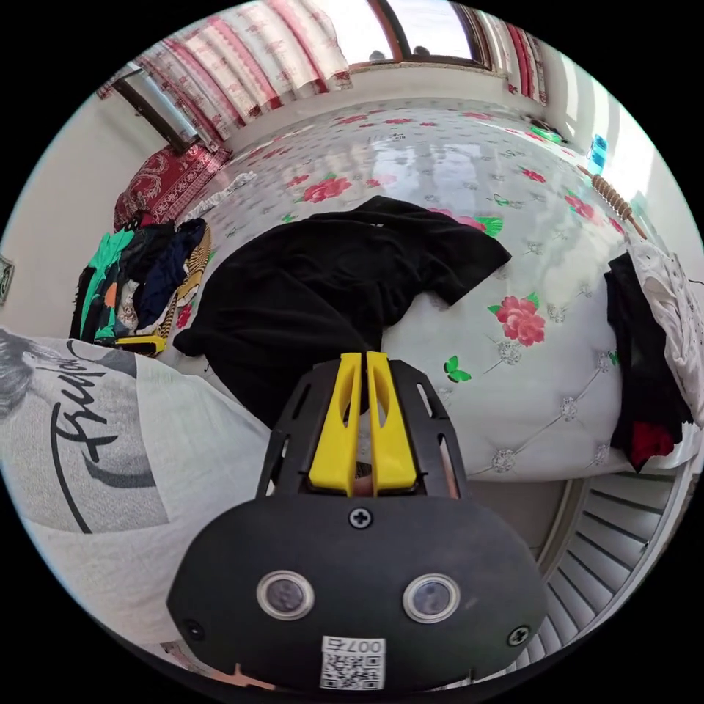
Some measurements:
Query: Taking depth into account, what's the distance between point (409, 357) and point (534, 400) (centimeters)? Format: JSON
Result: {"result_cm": 19.8}
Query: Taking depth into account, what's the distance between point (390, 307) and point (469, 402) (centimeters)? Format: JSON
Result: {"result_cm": 17.8}
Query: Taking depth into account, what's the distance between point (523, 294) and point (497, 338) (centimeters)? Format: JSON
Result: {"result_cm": 10.5}
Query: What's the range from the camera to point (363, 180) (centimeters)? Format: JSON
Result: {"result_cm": 46.1}
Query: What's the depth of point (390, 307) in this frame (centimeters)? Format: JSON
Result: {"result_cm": 30.4}
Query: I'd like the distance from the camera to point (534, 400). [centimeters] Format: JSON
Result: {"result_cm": 21.7}
